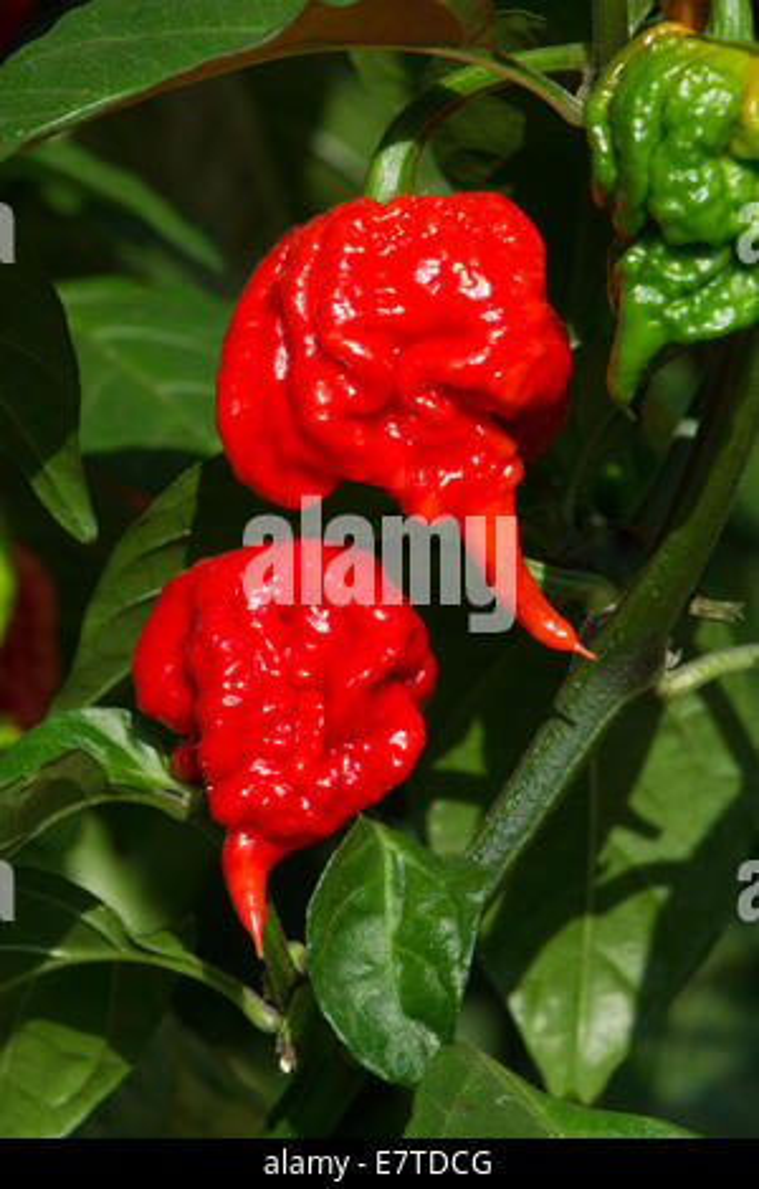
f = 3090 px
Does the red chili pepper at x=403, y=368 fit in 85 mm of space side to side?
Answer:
yes
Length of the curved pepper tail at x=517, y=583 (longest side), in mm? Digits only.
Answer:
22
